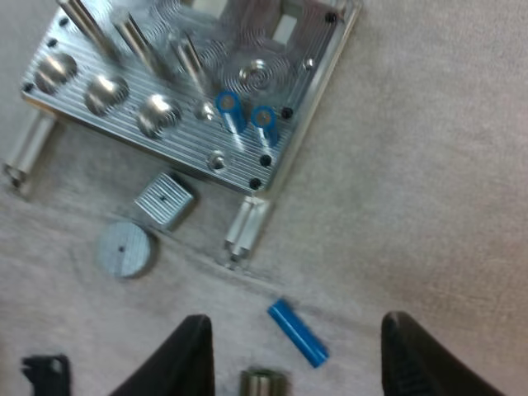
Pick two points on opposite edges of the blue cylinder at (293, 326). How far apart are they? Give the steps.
Actual span ~ 6.4 cm
Edge pixels: (274, 304), (323, 362)
Span in pixels = sqrt((323 - 274)**2 + (362 - 304)**2) = 76 px
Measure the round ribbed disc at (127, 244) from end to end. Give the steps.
Actual span ~ 4.8 cm
Edge pixels: (112, 275), (137, 226)
Span in pixels = sqrt((137 - 112)**2 + (275 - 226)**2) = 55 px
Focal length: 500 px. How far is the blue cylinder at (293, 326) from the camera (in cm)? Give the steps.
Distance from the camera = focal length * actual span / span in pixels = 500 * 6.4 / 76 = 42.1 cm
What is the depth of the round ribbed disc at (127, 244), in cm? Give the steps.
Distance from the camera = focal length * actual span / span in pixels = 500 * 4.8 / 55 = 43.6 cm
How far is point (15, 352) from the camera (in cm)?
47.0
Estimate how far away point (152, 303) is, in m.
0.469
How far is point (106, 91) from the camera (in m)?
0.450
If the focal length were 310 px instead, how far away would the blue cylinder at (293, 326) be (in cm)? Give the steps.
Distance from the camera = focal length * actual span / span in pixels = 310 * 6.4 / 76 = 26.1 cm
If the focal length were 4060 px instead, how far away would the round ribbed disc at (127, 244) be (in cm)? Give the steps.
Distance from the camera = focal length * actual span / span in pixels = 4060 * 4.8 / 55 = 354.3 cm
